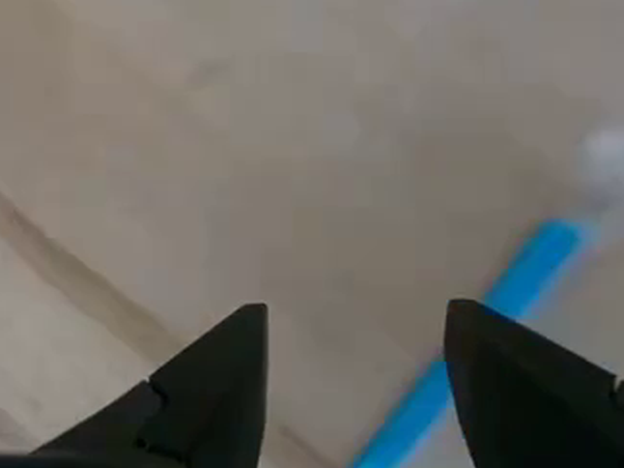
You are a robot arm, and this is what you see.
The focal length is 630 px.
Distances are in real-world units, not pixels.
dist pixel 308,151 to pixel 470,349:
2.3in
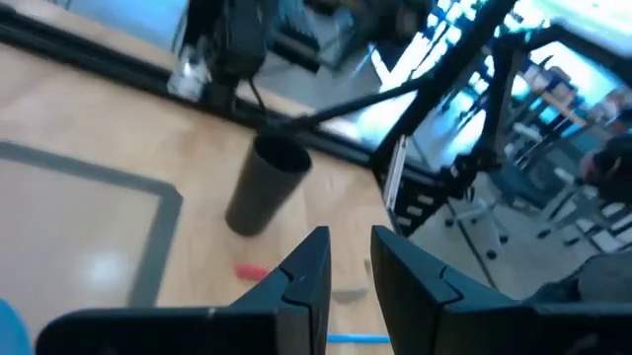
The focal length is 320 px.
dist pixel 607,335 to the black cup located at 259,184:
13.6in
